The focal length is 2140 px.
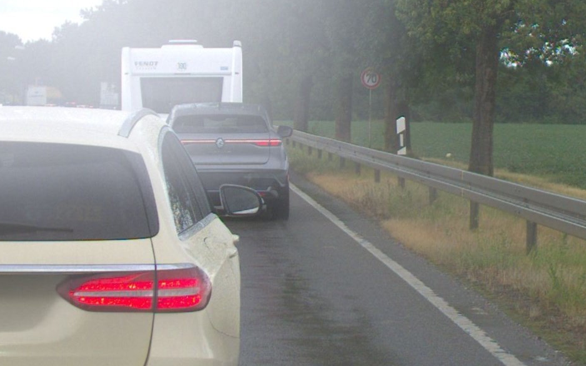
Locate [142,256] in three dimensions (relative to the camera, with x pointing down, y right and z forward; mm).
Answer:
(239, -495, 7044)

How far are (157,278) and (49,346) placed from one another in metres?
0.42

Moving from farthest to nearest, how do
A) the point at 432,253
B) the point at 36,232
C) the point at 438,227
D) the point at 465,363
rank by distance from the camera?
the point at 438,227, the point at 432,253, the point at 465,363, the point at 36,232

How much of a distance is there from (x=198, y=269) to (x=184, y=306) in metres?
0.20

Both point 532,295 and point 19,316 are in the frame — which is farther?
point 532,295

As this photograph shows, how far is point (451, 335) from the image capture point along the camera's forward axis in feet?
45.0

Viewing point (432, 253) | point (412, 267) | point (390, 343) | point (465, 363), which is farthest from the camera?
point (432, 253)

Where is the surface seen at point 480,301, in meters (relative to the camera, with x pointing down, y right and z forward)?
(0.89, 1.41, 16.17)

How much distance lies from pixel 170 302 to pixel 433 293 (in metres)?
9.93

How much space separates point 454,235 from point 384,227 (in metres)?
2.92

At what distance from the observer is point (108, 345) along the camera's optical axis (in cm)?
703

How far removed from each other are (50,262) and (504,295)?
9.99 metres

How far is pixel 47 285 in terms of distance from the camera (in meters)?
6.86

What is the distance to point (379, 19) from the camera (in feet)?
211

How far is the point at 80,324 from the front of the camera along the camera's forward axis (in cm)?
700

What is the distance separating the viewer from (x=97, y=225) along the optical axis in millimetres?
7046

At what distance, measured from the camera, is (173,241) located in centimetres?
716

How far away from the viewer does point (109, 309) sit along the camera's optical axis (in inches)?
276

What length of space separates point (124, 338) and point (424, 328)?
7.44 m

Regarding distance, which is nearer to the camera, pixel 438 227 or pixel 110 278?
pixel 110 278

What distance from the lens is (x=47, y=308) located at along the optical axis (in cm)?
696

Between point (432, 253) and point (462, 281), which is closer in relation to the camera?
point (462, 281)

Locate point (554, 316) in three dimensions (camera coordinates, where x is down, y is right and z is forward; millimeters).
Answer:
(917, 1805, 14829)
